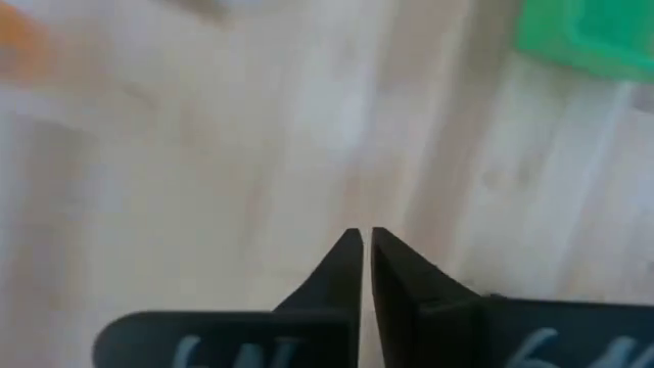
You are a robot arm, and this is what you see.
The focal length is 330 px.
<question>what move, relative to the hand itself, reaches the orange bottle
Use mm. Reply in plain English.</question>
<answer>Shift 158 mm left, 65 mm up and 74 mm forward.</answer>
